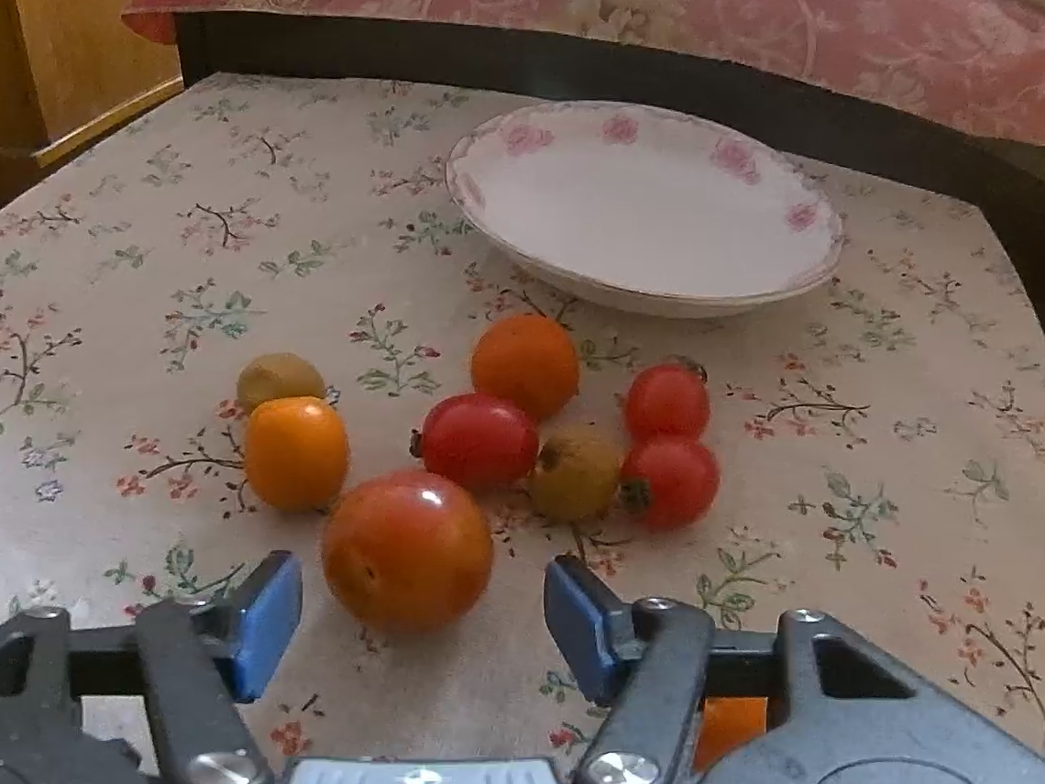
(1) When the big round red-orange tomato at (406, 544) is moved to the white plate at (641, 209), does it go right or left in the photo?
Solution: right
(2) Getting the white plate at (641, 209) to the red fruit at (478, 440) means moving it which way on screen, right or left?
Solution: left
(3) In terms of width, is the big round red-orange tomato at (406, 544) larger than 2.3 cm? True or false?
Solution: true
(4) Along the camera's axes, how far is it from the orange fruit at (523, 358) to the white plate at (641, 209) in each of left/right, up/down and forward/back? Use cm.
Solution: right 7.5 / up 8.1 / forward 9.6
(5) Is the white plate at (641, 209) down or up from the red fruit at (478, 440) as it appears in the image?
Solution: up
